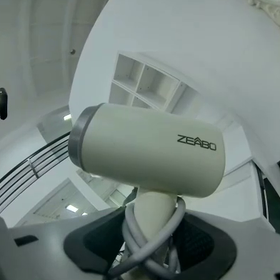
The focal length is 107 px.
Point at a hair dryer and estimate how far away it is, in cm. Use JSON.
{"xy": [148, 149], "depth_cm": 7.6}
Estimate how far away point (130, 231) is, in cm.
7.7
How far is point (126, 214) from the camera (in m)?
0.086
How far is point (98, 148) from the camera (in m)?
0.076
